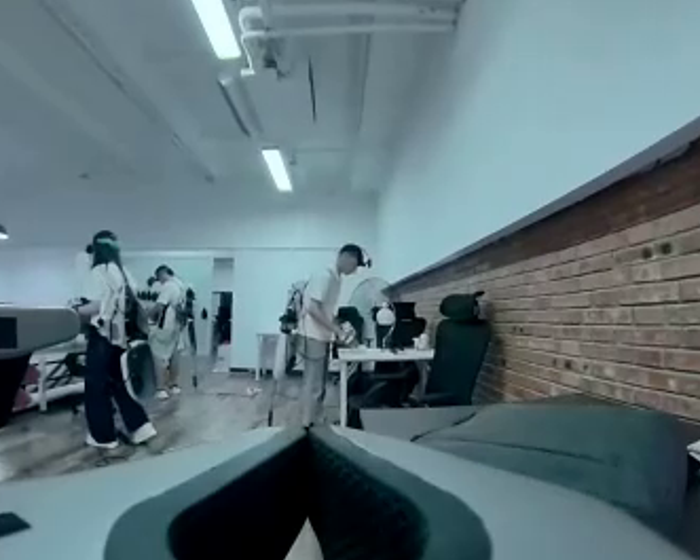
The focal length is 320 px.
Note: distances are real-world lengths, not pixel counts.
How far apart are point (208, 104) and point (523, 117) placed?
3.148 metres

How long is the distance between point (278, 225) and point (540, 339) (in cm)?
403.2

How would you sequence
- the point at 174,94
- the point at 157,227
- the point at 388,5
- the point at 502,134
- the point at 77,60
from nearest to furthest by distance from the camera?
the point at 502,134 < the point at 388,5 < the point at 77,60 < the point at 174,94 < the point at 157,227

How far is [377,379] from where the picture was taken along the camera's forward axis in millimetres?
2020

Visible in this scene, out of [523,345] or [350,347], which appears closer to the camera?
[523,345]

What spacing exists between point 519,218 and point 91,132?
4.361 m

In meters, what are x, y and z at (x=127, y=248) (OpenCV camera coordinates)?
(-3.374, -0.474, 4.164)

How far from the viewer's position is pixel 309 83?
85.23 inches

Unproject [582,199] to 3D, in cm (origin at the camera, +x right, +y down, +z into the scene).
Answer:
(83.2, -27.6, 100.3)

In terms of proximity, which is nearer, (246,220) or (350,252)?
(350,252)

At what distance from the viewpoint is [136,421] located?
1.929 m

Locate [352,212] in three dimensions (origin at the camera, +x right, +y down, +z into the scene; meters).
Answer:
(0.042, -1.026, 4.779)

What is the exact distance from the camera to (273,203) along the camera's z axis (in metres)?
4.701

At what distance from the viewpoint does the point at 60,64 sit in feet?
6.183

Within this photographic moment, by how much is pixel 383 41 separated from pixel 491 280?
189.9 centimetres

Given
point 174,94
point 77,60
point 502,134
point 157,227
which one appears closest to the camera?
point 502,134

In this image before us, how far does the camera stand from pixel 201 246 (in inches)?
176.56

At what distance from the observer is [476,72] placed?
1428 mm

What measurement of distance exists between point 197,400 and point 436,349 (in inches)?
105.10

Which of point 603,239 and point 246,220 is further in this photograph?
point 246,220

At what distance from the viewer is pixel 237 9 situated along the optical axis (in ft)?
4.998

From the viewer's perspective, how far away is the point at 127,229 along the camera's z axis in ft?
13.751

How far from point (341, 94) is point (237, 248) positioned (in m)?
2.724
